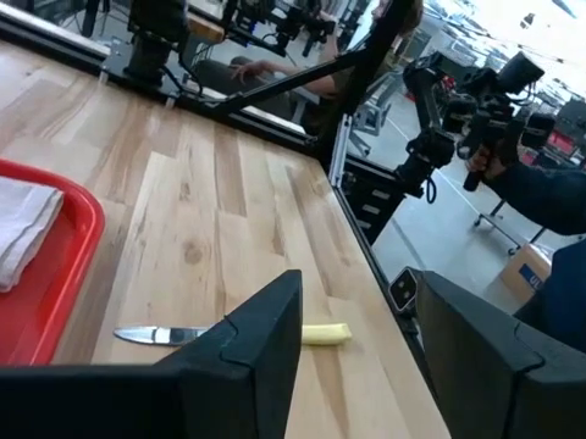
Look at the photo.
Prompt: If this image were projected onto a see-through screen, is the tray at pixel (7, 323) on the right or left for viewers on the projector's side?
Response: left

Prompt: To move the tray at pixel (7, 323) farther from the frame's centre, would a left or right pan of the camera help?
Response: right

